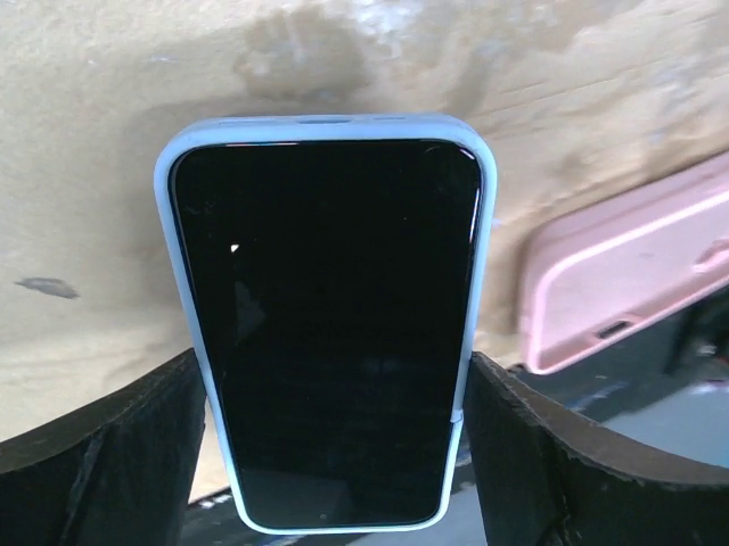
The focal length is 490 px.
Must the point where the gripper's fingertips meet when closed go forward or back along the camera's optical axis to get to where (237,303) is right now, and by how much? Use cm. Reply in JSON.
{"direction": "back", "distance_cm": 2.7}

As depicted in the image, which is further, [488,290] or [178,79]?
[488,290]

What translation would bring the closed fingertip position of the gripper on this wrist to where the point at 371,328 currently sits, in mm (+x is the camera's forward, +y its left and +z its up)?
(-22, -11, 11)

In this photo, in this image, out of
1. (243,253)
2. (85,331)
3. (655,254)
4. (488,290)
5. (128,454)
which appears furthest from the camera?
(655,254)

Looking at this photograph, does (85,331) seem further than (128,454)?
Yes

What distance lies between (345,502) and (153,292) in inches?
3.70

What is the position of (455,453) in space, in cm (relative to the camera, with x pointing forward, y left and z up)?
(15.6, -2.9, -5.8)

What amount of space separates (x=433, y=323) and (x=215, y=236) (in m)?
0.058

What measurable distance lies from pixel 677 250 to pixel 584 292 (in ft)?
0.187

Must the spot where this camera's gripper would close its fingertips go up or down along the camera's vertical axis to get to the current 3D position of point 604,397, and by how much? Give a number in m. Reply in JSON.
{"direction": "down", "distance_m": 0.060}

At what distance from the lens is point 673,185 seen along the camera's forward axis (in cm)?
21.1

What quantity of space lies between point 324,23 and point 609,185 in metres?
0.143

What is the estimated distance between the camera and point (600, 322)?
0.864ft

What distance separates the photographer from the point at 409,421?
146 millimetres

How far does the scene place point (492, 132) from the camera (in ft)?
0.532

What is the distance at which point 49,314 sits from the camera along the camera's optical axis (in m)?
0.140

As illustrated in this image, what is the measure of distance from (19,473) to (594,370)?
1.002 ft

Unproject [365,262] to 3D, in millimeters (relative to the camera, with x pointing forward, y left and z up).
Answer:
(116, 0, 3)

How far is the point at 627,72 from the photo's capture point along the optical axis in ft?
0.554

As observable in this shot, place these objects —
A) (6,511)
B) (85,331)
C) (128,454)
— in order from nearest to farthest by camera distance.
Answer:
(6,511), (128,454), (85,331)

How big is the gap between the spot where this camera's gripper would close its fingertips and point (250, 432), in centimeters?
3.4

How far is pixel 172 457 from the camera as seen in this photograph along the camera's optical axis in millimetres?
112

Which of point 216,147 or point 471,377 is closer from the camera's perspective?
point 216,147

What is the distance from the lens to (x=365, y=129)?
0.329 ft

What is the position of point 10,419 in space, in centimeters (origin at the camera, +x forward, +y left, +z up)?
(15.7, 11.6, -4.8)

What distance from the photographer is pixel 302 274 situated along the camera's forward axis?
0.117 m

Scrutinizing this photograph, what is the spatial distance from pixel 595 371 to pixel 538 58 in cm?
21.8
